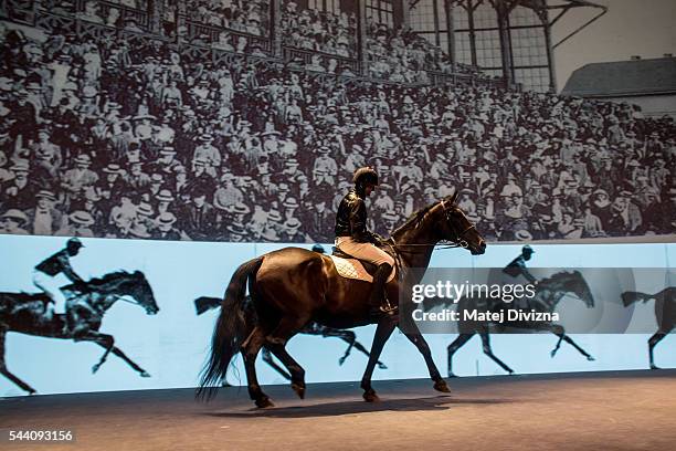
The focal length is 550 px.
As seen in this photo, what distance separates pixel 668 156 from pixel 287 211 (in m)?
6.38

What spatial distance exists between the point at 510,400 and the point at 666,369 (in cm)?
440

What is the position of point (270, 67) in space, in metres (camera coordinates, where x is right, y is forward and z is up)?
(-1.04, 8.45, 2.40)

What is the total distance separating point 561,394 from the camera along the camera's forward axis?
5574 millimetres

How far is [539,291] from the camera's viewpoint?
8.14m

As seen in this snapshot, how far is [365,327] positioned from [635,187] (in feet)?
17.0

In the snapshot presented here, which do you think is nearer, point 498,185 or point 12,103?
point 12,103

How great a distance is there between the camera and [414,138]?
29.2ft

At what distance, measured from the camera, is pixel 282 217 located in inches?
314

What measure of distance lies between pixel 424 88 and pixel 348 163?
6.16 feet

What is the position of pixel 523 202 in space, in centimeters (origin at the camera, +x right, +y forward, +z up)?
(296, 886, 36)

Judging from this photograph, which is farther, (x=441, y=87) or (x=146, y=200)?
(x=441, y=87)

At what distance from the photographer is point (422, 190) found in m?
8.73

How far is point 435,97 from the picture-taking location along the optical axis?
906cm

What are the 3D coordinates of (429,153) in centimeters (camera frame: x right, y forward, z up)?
(146, 887, 116)

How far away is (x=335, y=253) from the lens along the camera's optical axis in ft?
18.4

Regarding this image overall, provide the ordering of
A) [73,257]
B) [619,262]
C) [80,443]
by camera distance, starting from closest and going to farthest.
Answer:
[80,443] < [73,257] < [619,262]

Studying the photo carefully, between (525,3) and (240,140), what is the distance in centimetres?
539

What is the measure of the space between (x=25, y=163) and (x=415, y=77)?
5835 millimetres

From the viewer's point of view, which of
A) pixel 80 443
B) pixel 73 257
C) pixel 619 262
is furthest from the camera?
pixel 619 262

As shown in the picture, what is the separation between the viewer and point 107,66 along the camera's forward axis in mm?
7535

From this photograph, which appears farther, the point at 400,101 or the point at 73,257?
the point at 400,101

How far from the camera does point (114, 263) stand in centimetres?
677
